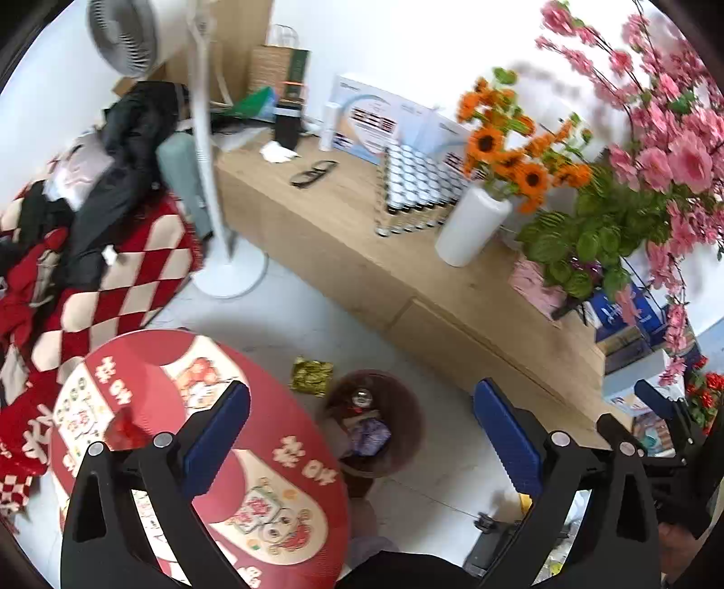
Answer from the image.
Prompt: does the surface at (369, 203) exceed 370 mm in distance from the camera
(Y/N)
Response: Y

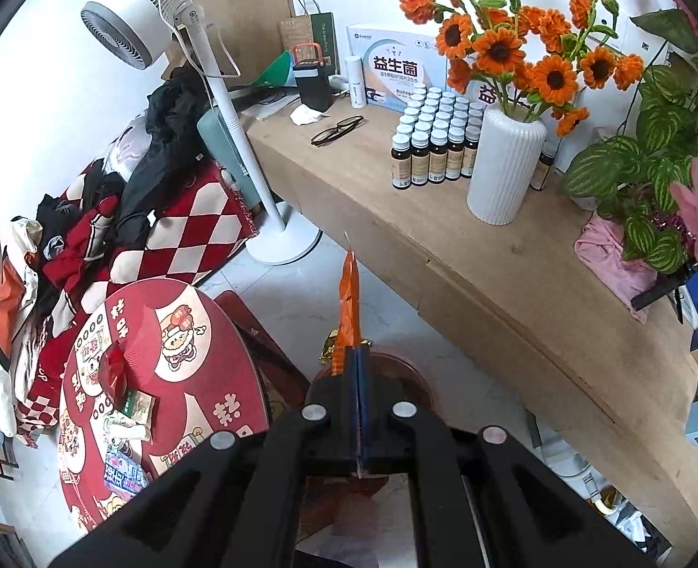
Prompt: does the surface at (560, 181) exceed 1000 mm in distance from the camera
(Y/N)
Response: N

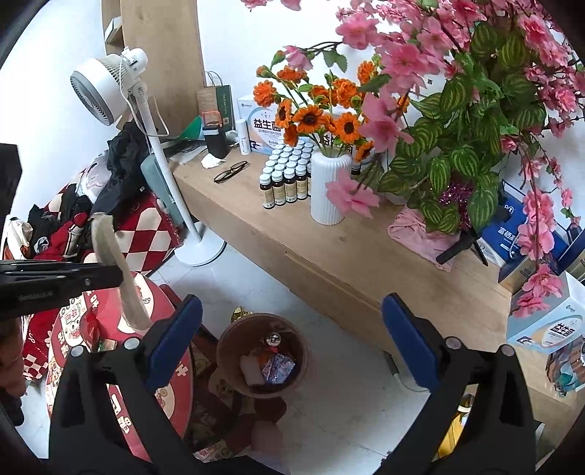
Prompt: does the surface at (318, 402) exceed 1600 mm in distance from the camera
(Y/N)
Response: N

